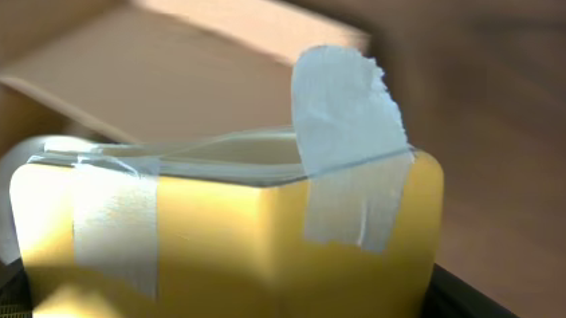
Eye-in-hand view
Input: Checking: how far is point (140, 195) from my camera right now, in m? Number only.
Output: 0.073
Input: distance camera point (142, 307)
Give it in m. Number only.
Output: 0.079
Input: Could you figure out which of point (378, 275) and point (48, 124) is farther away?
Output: point (48, 124)
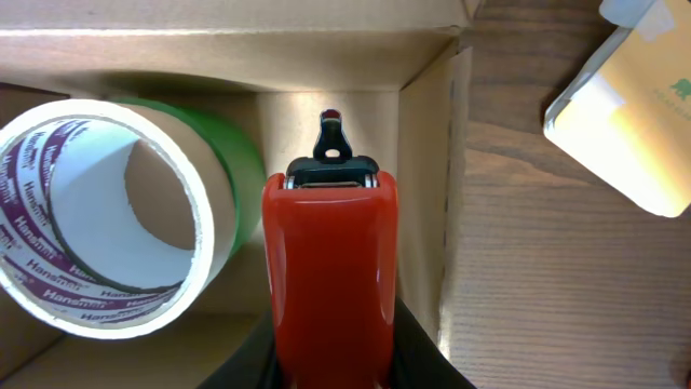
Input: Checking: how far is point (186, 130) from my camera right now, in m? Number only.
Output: 0.133
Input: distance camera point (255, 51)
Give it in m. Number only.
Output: 0.108
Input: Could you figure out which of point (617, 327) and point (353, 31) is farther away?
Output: point (617, 327)
